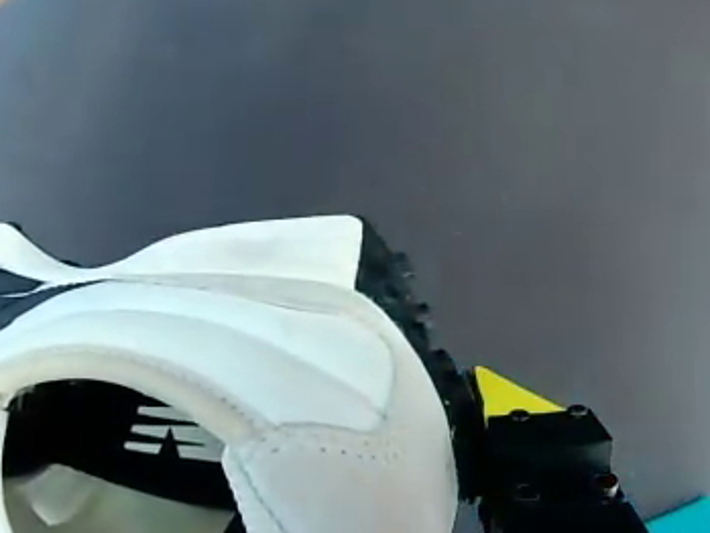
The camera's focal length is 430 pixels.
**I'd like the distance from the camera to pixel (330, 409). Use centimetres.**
approx. 7 centimetres

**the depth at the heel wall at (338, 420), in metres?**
approx. 0.07 metres

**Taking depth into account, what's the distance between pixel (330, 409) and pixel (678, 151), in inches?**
approx. 16 inches

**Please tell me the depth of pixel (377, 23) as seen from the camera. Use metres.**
approx. 0.32 metres

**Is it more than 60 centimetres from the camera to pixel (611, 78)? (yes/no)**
no

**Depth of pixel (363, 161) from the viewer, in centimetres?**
approx. 32 centimetres

